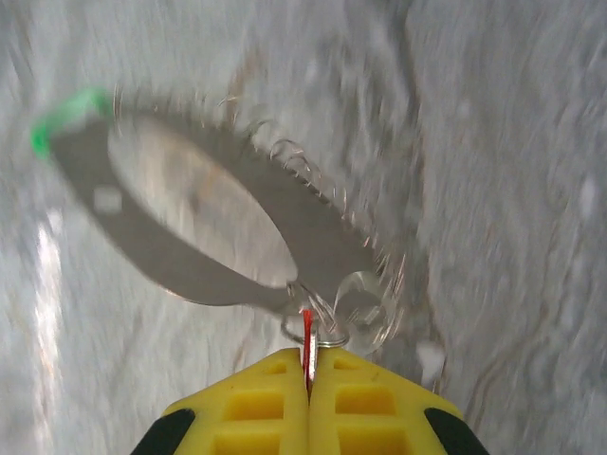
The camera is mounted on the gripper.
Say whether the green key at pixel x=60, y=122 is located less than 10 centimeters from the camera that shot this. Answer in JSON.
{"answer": false}
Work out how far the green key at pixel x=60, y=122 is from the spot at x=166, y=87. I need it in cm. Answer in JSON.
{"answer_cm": 6.3}
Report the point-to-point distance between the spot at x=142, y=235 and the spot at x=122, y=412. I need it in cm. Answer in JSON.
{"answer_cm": 9.0}
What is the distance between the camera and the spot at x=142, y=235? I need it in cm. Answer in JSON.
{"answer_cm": 20.3}
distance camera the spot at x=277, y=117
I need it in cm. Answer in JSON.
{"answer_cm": 23.9}
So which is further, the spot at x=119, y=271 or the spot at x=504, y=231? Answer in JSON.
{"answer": "spot at x=504, y=231"}
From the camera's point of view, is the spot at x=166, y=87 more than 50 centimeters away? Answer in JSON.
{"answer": false}
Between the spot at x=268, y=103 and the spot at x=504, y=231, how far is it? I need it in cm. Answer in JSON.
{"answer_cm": 18.1}
